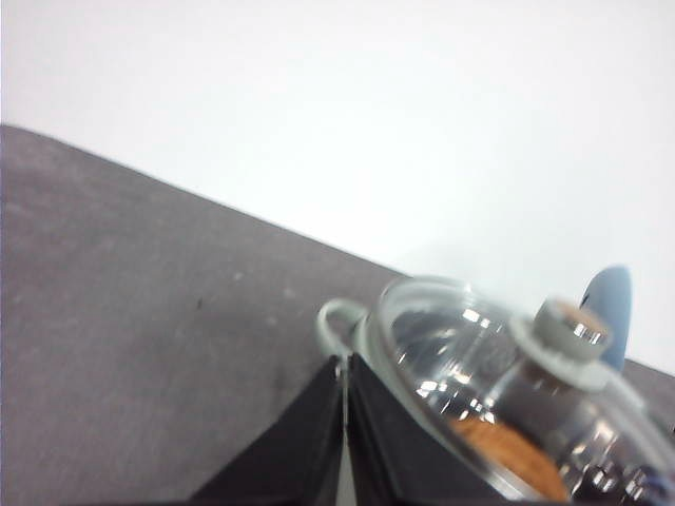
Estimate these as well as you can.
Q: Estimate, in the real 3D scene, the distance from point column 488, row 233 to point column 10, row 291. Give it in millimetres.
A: Roughly 670 mm.
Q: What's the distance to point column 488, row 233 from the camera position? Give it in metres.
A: Roughly 0.818 m from the viewpoint.
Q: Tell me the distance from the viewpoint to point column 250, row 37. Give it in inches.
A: Depth: 25.6 in.
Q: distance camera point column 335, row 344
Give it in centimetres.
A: Maybe 29.9 cm.
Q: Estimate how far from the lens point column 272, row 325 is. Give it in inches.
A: The camera is 20.4 in from point column 272, row 325.
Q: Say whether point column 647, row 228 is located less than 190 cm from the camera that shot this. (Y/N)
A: Y
